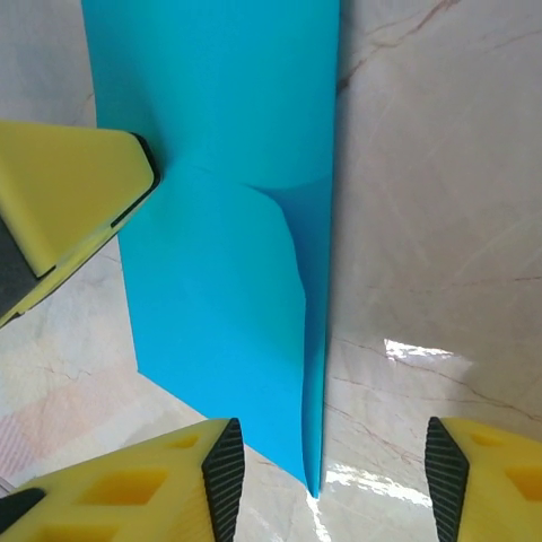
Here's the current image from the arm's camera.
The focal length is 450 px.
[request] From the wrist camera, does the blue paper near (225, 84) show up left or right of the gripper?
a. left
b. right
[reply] a
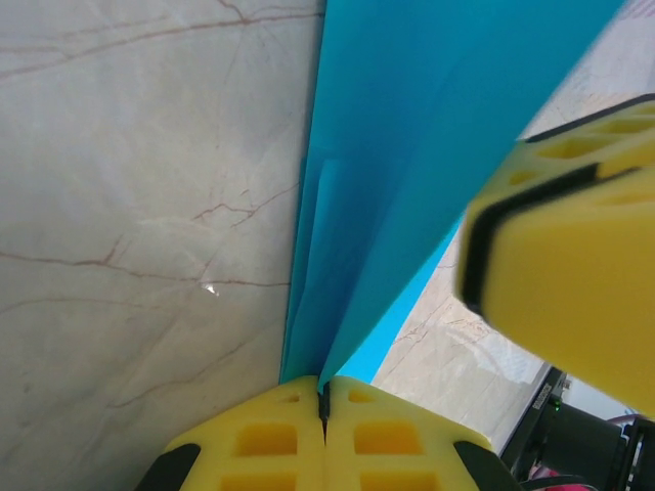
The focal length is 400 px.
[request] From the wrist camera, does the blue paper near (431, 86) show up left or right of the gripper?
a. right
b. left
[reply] a
